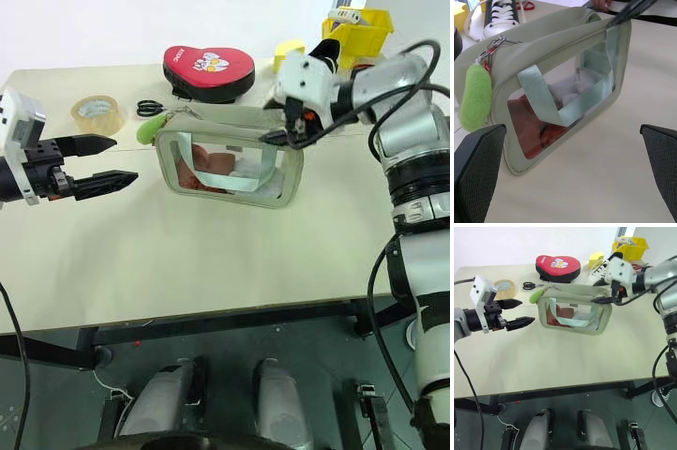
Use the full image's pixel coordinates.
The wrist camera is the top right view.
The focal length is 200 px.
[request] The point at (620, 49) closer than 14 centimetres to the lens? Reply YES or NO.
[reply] NO
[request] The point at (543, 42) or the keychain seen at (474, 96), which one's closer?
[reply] The keychain seen at (474, 96) is closer.
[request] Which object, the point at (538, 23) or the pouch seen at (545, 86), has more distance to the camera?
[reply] I think the point at (538, 23).
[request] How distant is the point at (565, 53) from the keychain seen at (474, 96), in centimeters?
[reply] Roughly 10.2 centimetres.
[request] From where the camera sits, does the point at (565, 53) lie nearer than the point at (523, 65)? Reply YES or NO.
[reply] NO
